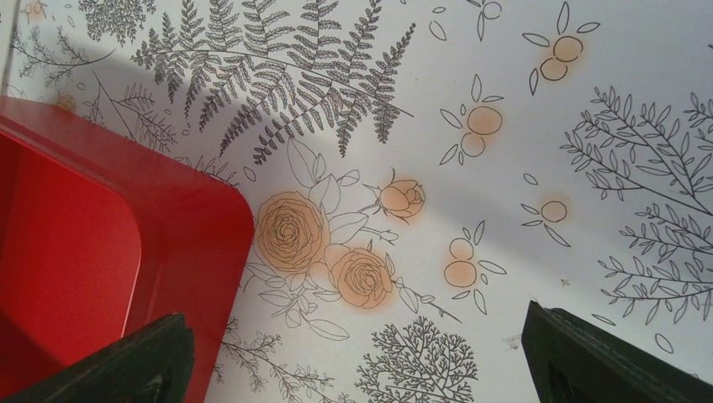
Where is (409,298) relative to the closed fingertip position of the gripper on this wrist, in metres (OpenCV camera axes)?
(0.020, 0.006, 0.059)

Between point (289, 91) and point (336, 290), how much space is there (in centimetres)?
9.5

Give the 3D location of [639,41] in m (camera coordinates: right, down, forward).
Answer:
(0.096, -0.056, 0.122)

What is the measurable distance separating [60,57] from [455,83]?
239 mm

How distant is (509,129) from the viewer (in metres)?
0.14

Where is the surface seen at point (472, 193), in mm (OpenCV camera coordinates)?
(46, -4, 143)

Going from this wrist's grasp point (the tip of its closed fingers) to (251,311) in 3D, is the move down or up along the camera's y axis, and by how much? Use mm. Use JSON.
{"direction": "down", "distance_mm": 20}

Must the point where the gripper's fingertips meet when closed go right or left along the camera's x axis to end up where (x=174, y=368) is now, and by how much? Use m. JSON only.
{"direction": "left", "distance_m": 0.047}

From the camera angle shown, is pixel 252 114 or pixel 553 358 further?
pixel 252 114

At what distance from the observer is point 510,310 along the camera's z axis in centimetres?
14.1

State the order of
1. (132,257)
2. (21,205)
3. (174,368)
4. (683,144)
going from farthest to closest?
(21,205) → (132,257) → (683,144) → (174,368)

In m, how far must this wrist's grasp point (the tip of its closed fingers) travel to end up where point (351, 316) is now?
0.07

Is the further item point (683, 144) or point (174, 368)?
point (683, 144)

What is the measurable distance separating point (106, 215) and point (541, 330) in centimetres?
23.1

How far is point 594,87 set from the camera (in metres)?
0.13

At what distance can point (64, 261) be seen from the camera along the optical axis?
0.744 ft

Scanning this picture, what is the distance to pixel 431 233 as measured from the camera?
150 millimetres

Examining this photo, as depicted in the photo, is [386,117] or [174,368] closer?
[174,368]

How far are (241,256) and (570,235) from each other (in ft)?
0.47

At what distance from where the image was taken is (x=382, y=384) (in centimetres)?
16.1

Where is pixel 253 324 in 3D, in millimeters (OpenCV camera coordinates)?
(-53, 61, 183)

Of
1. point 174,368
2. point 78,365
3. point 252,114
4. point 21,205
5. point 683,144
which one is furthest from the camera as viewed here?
point 21,205

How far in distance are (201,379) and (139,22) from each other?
197 mm

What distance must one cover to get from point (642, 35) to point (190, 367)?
17.6 centimetres

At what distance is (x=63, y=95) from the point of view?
0.22m

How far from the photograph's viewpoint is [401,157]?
6.01 inches

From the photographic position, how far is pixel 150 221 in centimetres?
12.9
